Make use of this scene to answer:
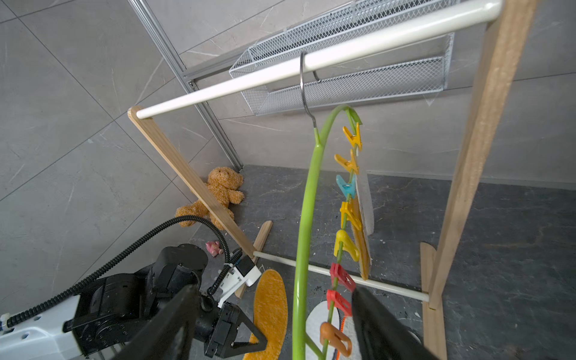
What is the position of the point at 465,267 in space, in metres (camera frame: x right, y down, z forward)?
(0.378, 0.162, 0.404)

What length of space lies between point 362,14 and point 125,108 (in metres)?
0.690

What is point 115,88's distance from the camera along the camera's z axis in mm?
607

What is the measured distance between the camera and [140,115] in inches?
12.99

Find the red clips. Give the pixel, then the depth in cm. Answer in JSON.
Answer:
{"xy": [341, 276], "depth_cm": 23.9}

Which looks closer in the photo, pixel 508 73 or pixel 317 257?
pixel 508 73

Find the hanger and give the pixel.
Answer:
(304, 217)

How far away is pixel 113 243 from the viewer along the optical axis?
24.87 inches

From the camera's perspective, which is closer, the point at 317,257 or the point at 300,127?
the point at 317,257

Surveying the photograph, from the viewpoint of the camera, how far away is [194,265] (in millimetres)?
315

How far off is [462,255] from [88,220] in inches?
37.12

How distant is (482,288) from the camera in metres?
0.373

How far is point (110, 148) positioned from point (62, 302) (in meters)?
0.481

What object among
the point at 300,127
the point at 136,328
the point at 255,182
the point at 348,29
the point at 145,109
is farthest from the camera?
the point at 255,182

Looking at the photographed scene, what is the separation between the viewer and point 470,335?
13.38 inches

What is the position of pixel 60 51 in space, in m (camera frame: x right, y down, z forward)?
(-0.551, -0.306, 0.511)

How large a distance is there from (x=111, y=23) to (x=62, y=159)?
1.277ft

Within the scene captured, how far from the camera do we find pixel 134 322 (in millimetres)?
269

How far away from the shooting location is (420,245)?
44.9 cm
